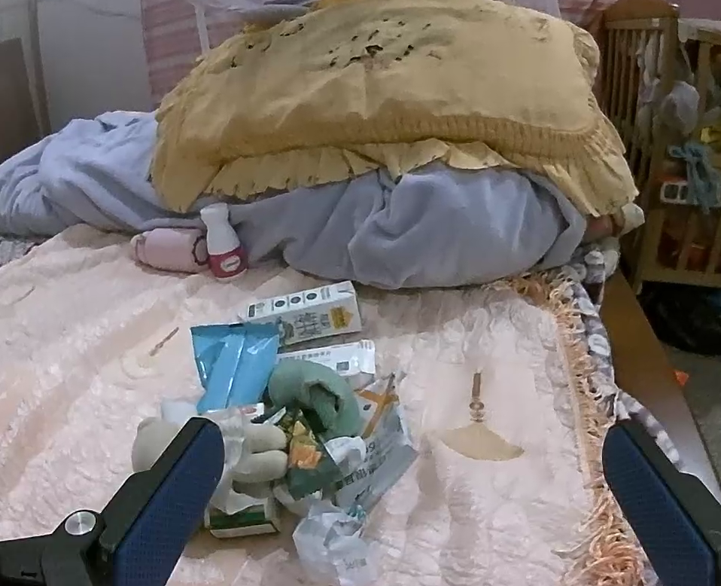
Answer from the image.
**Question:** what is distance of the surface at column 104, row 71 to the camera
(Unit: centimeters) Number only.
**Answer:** 162.1

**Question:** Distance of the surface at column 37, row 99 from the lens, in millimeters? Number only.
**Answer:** 1654

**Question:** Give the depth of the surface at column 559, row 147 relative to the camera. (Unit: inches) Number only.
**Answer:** 18.4

